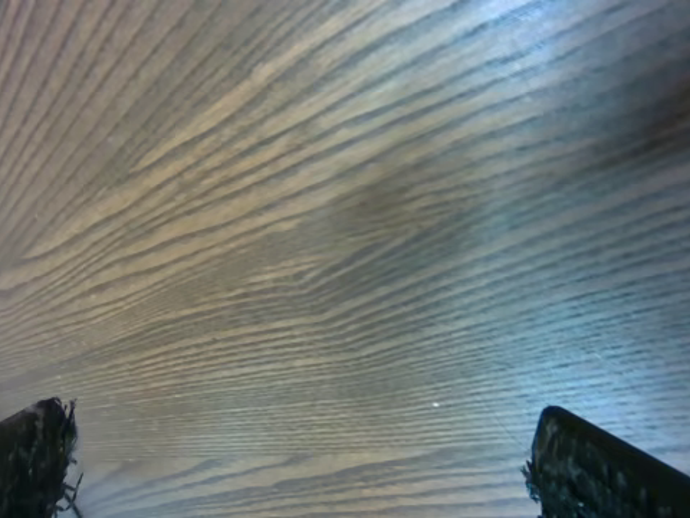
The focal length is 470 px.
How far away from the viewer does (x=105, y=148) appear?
0.209 meters

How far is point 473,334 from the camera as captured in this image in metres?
0.167

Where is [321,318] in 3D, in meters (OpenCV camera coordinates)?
(-0.010, 0.025, 0.195)

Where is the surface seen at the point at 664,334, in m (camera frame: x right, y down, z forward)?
(0.091, 0.022, 0.140)

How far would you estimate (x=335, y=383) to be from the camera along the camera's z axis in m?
0.207

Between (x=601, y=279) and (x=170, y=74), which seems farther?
(x=170, y=74)

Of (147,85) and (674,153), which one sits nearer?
(674,153)

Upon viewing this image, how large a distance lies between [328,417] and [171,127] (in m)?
0.147

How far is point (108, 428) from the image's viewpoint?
0.329 metres

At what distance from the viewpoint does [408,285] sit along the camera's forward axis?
0.170 m

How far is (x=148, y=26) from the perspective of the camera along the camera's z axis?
17.1 cm

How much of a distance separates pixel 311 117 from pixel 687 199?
109mm

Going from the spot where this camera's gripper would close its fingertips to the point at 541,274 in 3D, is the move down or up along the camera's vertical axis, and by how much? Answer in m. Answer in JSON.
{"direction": "up", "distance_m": 0.030}

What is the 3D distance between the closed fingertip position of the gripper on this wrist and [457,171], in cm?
9.0

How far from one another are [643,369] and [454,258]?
0.210ft

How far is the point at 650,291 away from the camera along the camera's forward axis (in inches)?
5.39

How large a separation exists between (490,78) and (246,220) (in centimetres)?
10.6

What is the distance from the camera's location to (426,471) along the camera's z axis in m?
0.205

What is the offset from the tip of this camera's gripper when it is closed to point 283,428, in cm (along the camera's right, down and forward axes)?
(-2.4, 5.2, 14.2)

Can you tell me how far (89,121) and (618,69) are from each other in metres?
0.205

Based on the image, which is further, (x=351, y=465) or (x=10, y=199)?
(x=10, y=199)

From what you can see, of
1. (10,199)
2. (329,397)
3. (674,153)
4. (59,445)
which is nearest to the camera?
(59,445)

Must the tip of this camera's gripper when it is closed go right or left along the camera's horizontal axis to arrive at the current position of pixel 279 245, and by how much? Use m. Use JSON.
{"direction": "left", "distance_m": 0.019}

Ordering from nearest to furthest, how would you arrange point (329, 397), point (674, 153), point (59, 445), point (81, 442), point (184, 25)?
point (59, 445) < point (674, 153) < point (184, 25) < point (329, 397) < point (81, 442)

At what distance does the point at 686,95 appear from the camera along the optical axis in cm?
11.5

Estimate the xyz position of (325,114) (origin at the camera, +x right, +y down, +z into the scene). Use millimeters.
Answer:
(-7, -48, 156)

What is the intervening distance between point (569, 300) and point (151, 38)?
175 mm
